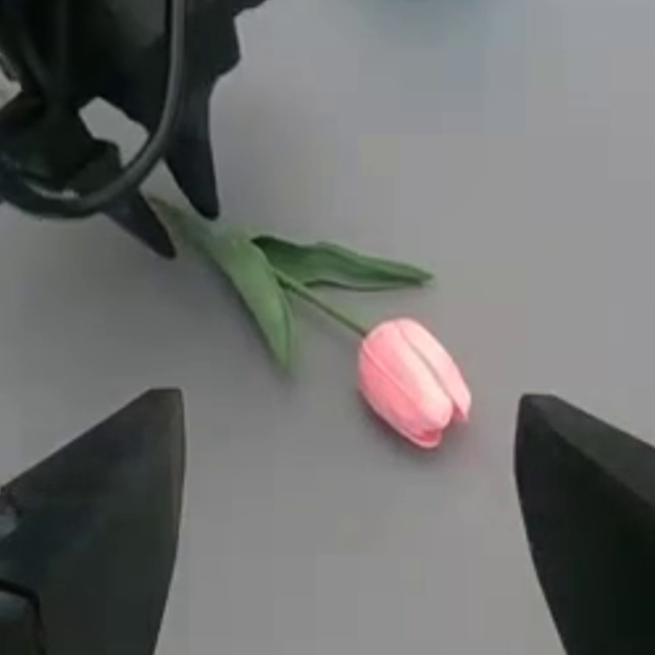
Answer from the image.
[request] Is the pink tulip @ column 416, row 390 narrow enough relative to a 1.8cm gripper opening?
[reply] no
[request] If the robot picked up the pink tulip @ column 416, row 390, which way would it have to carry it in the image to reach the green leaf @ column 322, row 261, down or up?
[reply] up
